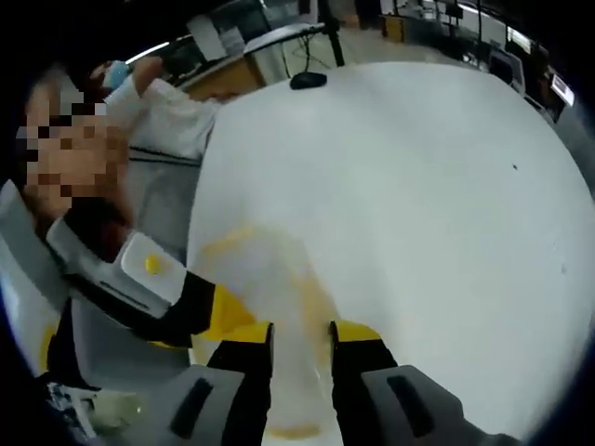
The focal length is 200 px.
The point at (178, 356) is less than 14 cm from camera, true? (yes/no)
no
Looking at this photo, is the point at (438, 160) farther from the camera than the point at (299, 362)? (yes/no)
yes
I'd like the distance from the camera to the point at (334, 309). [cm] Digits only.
18.2
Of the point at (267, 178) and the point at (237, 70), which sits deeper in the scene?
point at (237, 70)
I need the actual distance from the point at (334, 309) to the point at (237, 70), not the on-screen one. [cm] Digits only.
193.3
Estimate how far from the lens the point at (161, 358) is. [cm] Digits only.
17.4
